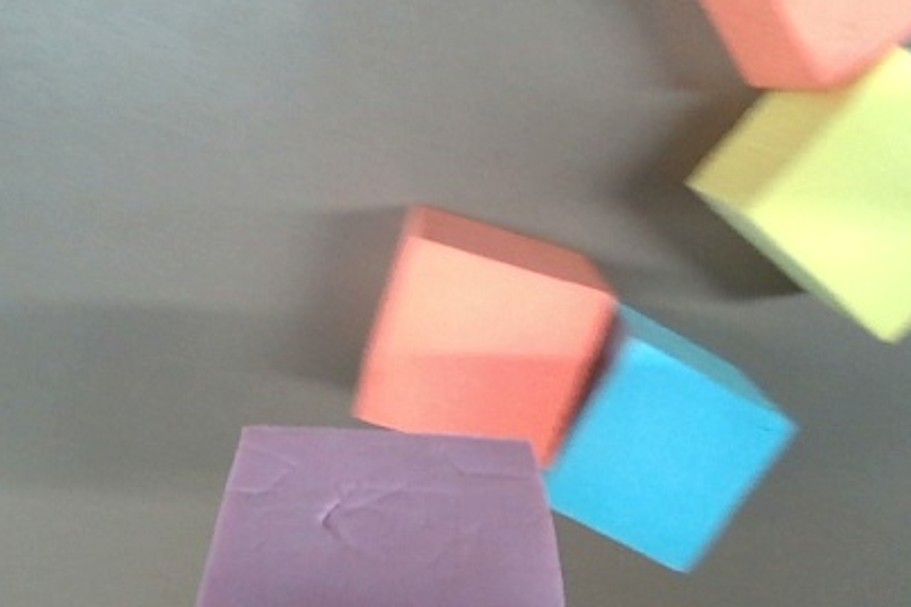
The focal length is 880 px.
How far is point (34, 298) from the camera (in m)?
0.32
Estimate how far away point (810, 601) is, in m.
0.36
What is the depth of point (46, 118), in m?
0.30
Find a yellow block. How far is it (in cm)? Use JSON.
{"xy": [869, 186], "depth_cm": 24.7}
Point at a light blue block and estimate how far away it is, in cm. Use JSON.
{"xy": [673, 438], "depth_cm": 27.3}
